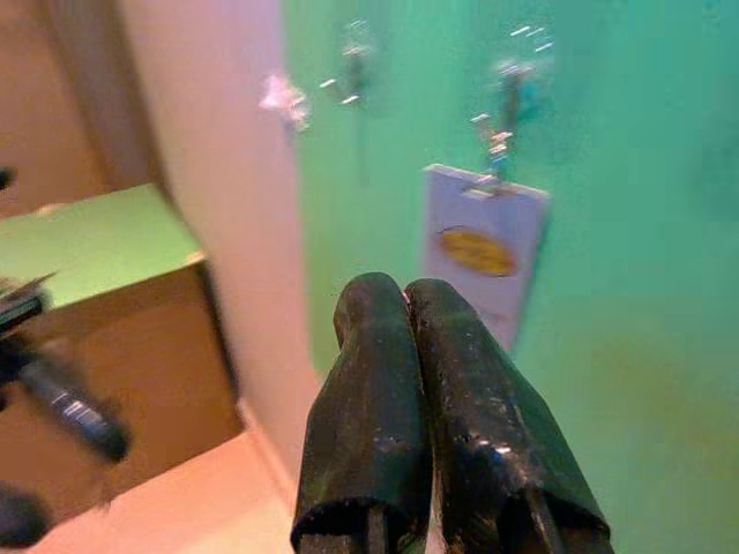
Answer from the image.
<question>Say whether the tag near x=480, y=248 is located less than 15 centimetres from the camera that shot this. (yes/no)</question>
<answer>no</answer>
<question>The tag near x=480, y=248 and the spot at x=225, y=290: distance?</question>
<answer>62.5 centimetres</answer>
<question>Is the spot at x=21, y=495 nearer the camera than the spot at x=655, y=90, or is it the reverse?</question>
<answer>the spot at x=655, y=90</answer>
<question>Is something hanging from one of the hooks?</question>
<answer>Yes, something is.</answer>
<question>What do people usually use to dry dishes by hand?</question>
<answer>A dish towel.</answer>
<question>What distance separates the spot at x=225, y=290 from the camera?</question>
<answer>75.1 centimetres</answer>
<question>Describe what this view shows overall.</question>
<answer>Two dark gripper fingers point toward a green surface with metal hooks, and a pale card with a yellow oval hangs from one of them. To the left are a pinkish wall and a brown, box-like piece with a light green top. Some dark, blurry objects show at the left edge, and the whole picture is a little blurred.</answer>
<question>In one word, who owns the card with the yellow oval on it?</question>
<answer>Unknown; the photo can't show that.</answer>
